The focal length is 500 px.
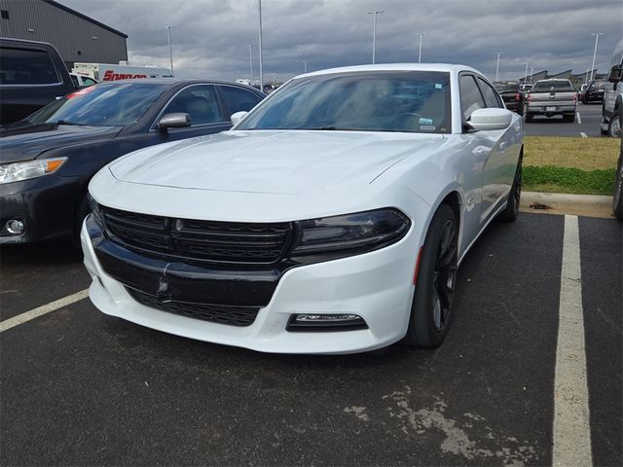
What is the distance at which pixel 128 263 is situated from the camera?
2316 millimetres

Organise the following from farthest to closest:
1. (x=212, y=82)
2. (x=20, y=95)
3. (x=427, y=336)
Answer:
(x=20, y=95), (x=212, y=82), (x=427, y=336)

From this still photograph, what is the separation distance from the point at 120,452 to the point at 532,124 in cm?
2007

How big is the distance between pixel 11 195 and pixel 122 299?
173 centimetres

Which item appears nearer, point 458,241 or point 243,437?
point 243,437

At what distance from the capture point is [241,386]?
2291 mm

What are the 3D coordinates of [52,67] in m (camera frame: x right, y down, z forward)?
(-3.67, -2.35, 7.12)

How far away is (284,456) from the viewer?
1866 millimetres

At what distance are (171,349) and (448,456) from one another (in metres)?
1.47

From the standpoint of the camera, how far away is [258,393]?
224 centimetres

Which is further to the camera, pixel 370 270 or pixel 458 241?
pixel 458 241

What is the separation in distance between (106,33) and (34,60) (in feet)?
170

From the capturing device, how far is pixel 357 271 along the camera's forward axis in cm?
202

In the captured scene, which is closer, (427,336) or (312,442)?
(312,442)

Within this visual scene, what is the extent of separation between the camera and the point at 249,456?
187cm

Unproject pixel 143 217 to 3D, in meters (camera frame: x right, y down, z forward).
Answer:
(-0.76, -0.07, 2.28)

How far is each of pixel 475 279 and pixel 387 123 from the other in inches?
51.1

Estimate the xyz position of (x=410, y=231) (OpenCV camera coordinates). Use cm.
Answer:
(42, -1, 214)

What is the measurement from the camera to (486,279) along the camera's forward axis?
11.8 feet

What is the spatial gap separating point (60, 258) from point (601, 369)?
12.9 ft

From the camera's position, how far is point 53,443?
1.96 m

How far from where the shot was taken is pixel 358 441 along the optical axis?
1937 mm

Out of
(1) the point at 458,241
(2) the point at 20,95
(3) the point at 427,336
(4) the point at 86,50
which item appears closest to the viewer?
(3) the point at 427,336
